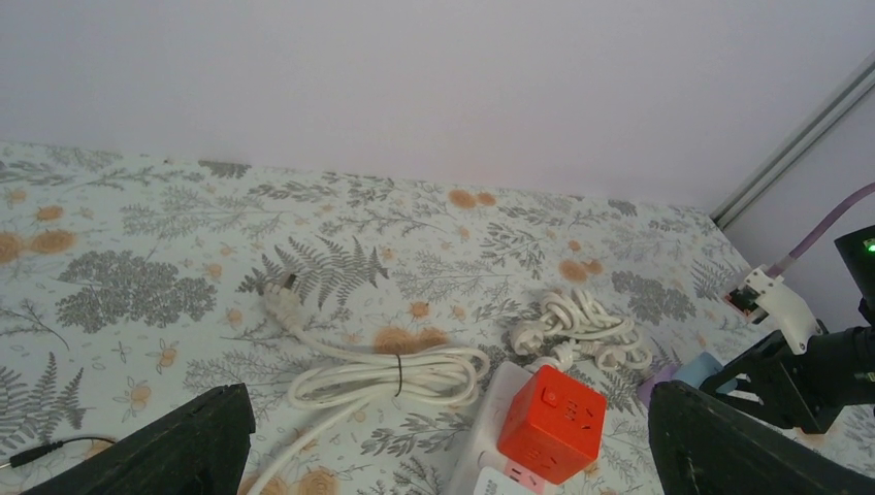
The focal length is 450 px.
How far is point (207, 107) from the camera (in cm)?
48.8
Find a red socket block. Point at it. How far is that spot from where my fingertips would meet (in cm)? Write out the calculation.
Where the fingertips would meet: at (447, 407), depth: about 9.5 cm
Red socket block: at (554, 423), depth: about 33.3 cm
Forward = object depth - fingertip depth = 33.3 - 9.5 = 23.8 cm
Right of the fingertips: about 8.5 cm
Down from the fingertips: about 9.8 cm
Total distance = sqrt(forward^2 + right^2 + down^2) = sqrt(23.8^2 + 8.5^2 + 9.8^2) = 27.1 cm
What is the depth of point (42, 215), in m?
0.424
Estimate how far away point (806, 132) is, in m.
0.709
